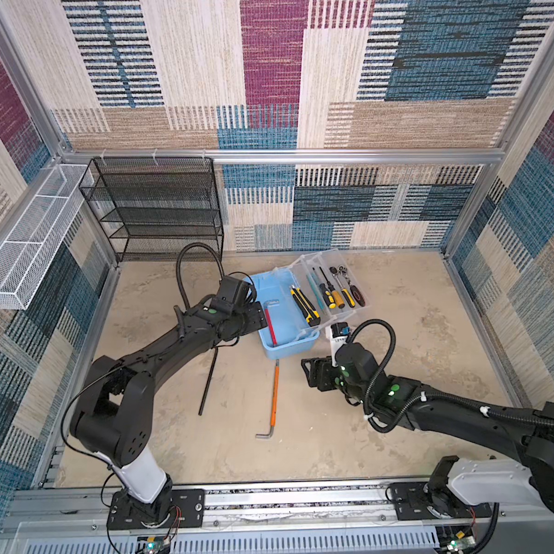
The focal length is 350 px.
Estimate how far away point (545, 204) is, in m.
0.832
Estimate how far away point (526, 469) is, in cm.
50.5
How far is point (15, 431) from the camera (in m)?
0.787
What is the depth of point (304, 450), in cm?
82.9
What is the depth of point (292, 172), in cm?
103.9
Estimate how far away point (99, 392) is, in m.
0.470
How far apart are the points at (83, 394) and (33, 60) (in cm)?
77.8
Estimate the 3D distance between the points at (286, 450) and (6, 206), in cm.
84.2
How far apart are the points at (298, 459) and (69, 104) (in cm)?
102.0
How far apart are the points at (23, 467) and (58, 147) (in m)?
0.788
